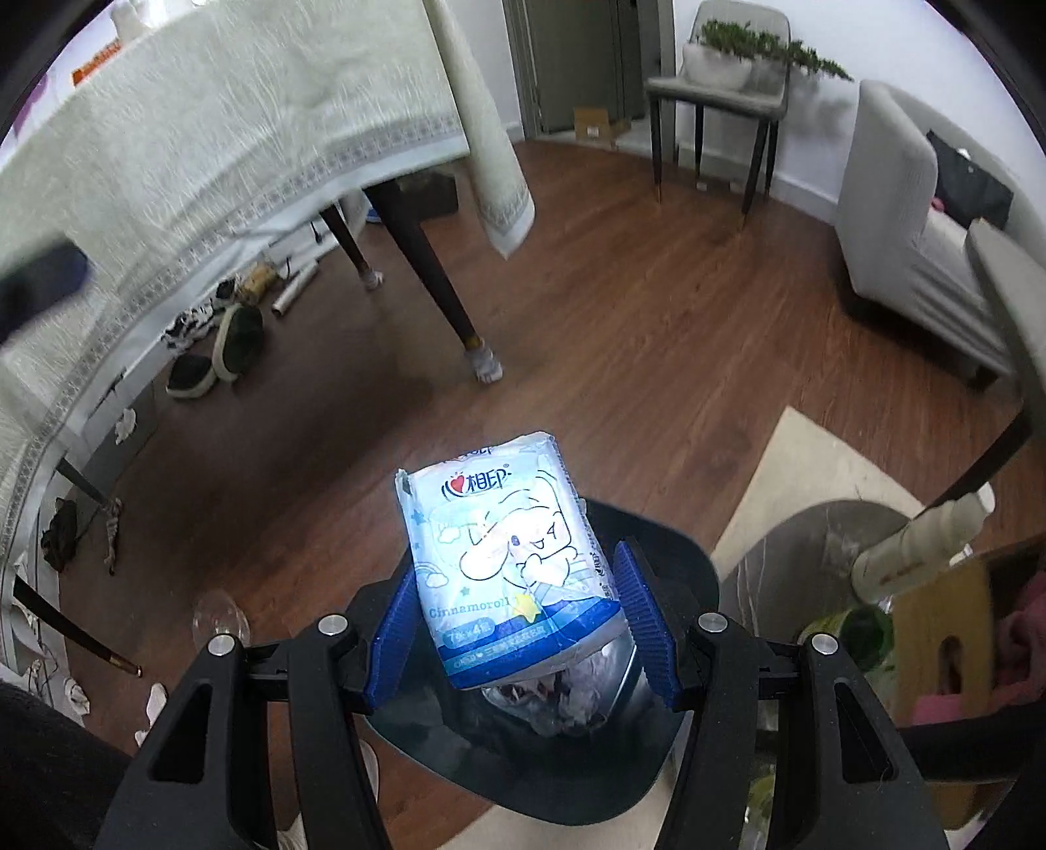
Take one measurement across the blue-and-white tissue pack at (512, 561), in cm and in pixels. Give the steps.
Physical span ~ 5.2 cm
Edge pixels: (417, 588), (595, 539)
Span in pixels = sqrt((595 - 417)**2 + (588 - 539)**2) = 185 px
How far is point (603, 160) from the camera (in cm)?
138.7
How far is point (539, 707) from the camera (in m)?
0.423
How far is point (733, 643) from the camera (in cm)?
6.7
